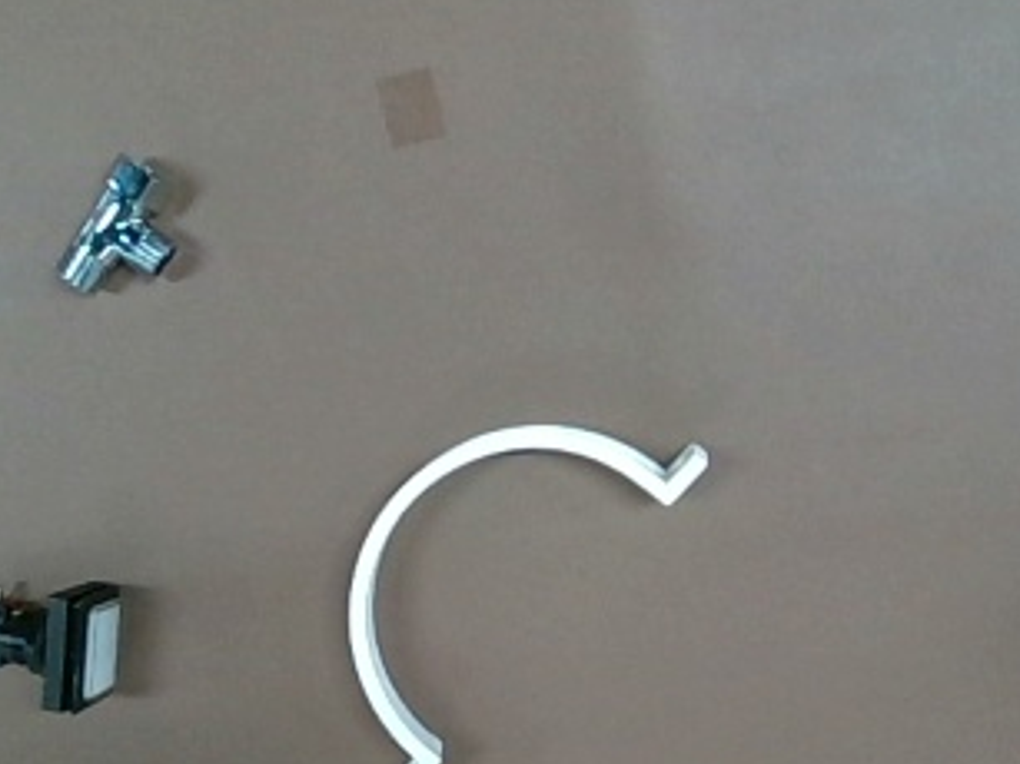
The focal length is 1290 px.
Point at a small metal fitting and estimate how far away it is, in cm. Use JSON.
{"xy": [117, 230], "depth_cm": 53.3}
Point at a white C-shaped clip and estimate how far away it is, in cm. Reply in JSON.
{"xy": [666, 483], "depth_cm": 55.0}
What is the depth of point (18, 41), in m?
0.538
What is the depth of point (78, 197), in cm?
54.5
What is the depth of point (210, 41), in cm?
54.0
